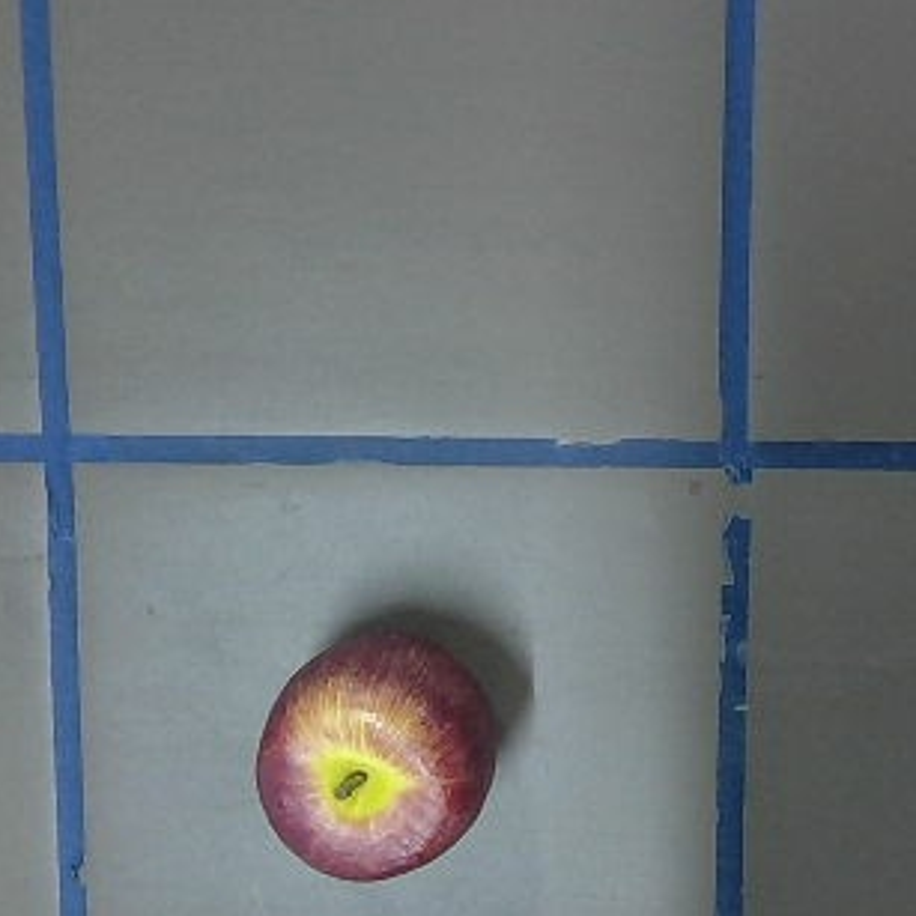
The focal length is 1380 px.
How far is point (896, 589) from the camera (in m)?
0.491
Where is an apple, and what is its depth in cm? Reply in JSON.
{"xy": [380, 732], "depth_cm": 44.2}
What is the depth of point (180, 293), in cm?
48.2
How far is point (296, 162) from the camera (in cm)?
47.6
